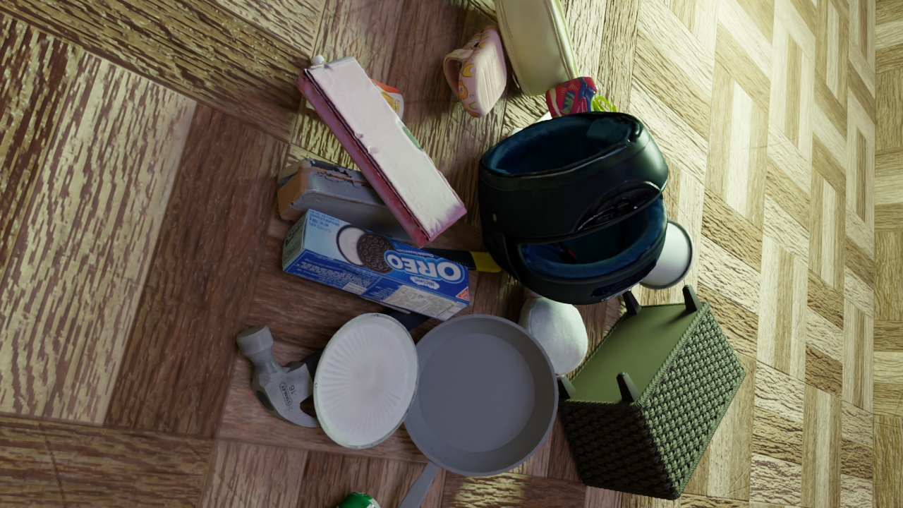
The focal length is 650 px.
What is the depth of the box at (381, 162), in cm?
73.8
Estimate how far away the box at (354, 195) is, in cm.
76.9
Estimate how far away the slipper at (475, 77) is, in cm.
90.9
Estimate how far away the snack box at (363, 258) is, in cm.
76.2
